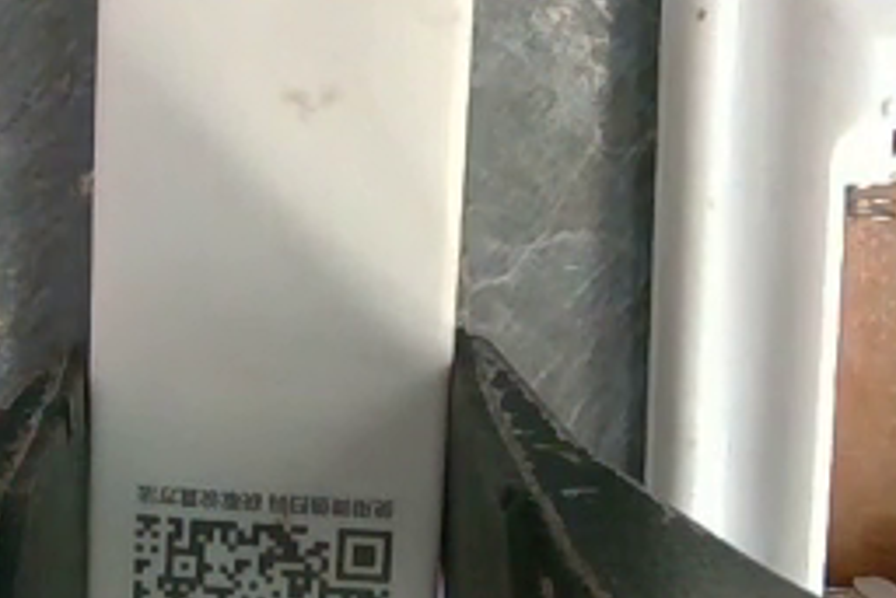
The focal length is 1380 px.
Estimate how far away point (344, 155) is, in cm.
13.0
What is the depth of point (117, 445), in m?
0.14
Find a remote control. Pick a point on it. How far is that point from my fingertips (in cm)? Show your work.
Where the fingertips would meet: at (269, 382), depth ≈ 14.9 cm
Remote control: at (271, 166), depth ≈ 13.0 cm
Forward = object depth - fingertip depth = 13.0 - 14.9 = -1.9 cm
Right of the fingertips ≈ 0.0 cm
Down from the fingertips ≈ -2.3 cm
Total distance = √(forward² + right² + down²) = √((-1.9)² + 0.0² + (-2.3)²) = 3.0 cm
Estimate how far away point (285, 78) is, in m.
0.13
